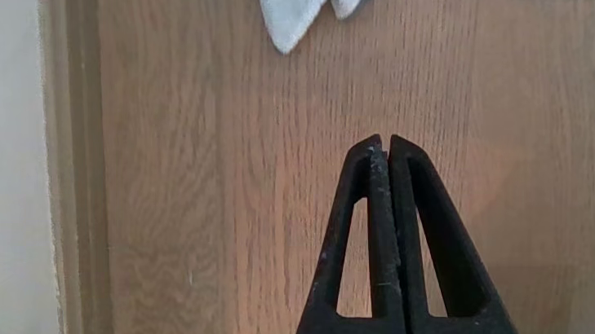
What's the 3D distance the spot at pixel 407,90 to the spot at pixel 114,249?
~347 mm
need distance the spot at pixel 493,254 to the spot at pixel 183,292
That's roughly 333 mm.
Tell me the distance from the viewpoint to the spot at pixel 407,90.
It's roughly 527 mm from the lens.
